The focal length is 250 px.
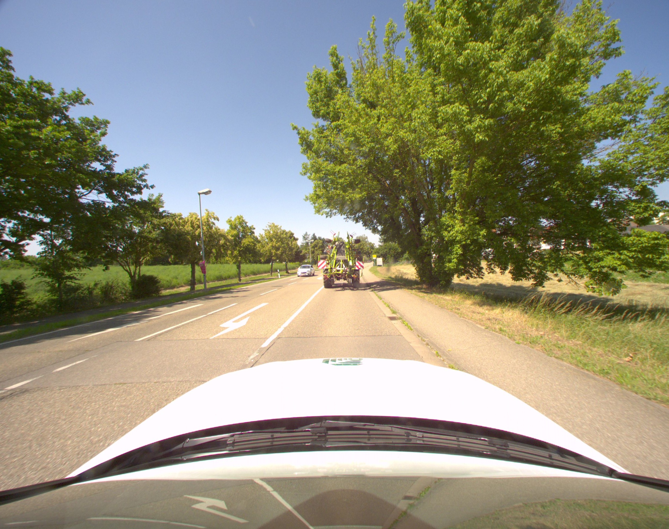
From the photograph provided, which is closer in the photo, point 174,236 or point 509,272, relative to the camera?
point 509,272

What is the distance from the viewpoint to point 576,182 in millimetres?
8309

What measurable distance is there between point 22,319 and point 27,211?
487 centimetres

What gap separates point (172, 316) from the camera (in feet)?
25.9

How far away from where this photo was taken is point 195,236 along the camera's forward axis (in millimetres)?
20336

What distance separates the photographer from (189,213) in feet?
70.0

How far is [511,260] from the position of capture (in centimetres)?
849

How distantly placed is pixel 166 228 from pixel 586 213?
2441 centimetres

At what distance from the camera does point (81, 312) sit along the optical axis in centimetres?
1186

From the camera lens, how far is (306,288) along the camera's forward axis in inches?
635

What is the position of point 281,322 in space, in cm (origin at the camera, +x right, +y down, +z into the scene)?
(-154, 156, 671)

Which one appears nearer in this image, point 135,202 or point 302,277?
point 135,202

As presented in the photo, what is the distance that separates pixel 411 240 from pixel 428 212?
358 centimetres

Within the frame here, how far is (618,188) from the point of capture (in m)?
8.60

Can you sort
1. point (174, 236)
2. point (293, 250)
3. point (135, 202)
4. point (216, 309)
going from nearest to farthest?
point (216, 309) < point (135, 202) < point (174, 236) < point (293, 250)

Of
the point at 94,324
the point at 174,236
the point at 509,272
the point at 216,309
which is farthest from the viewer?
the point at 174,236

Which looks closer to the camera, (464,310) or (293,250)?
(464,310)

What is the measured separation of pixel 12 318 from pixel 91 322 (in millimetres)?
6619

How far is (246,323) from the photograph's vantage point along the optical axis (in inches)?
264

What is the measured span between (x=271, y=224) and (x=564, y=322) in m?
40.8

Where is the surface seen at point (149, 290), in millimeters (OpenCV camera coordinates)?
(-13256, 1867, 17515)

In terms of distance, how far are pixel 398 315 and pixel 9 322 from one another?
48.4ft

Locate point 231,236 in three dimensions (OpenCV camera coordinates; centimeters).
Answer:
(-1313, -314, 3040)
